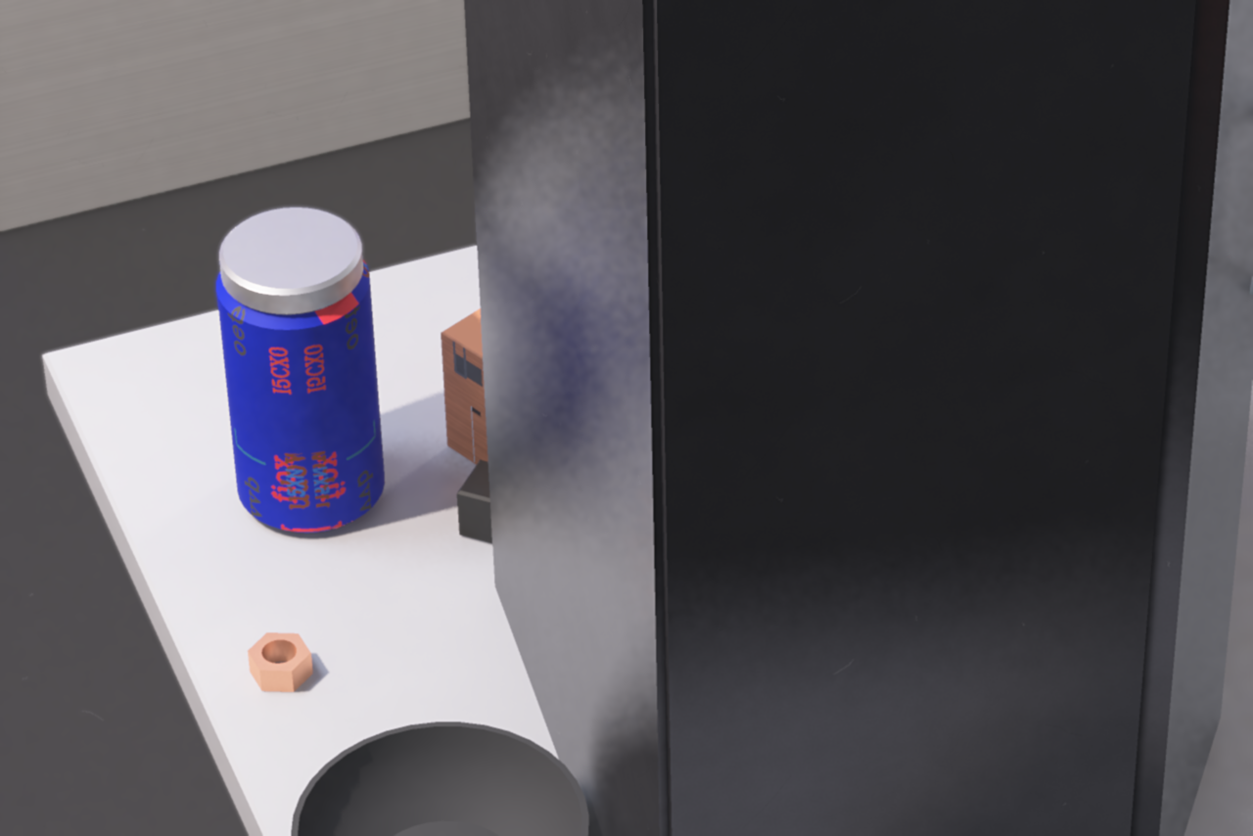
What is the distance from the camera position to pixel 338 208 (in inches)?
141.28

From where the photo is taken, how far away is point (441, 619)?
6.578ft

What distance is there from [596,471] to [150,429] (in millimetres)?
466

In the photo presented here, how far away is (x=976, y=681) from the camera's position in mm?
1703

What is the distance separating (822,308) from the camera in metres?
1.56

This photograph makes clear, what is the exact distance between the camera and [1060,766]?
1.75 meters

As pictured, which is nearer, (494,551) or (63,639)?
(494,551)

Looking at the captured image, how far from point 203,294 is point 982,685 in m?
1.87

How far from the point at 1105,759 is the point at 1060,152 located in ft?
1.04

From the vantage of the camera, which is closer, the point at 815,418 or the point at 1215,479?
the point at 815,418

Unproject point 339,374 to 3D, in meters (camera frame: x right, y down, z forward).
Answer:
(-0.134, -0.020, 1.992)

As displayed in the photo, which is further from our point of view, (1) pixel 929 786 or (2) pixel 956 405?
(1) pixel 929 786

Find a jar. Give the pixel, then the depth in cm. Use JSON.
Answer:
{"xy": [301, 369], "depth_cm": 198.2}

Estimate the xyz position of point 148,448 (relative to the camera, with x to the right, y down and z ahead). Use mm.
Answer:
(-235, 15, 2105)

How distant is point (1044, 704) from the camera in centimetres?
172.2

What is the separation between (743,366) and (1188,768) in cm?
38.7

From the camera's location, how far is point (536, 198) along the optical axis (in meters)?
1.73

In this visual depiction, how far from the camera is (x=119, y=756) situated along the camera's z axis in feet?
10.12
